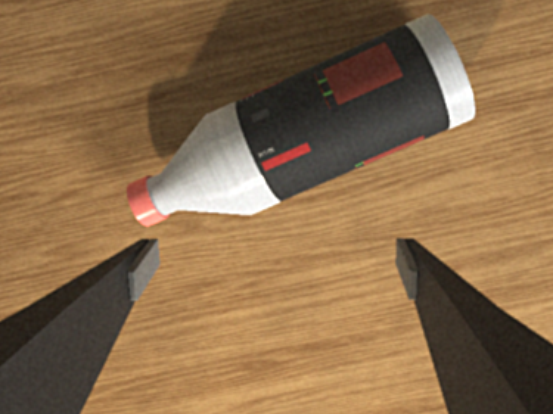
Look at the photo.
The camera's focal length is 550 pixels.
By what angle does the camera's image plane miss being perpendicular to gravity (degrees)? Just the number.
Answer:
19
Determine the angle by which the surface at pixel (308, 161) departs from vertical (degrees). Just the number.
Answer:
71
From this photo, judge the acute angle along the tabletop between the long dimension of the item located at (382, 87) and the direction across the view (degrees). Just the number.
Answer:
25
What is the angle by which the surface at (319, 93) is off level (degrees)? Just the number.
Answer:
39
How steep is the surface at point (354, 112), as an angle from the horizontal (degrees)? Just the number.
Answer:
7
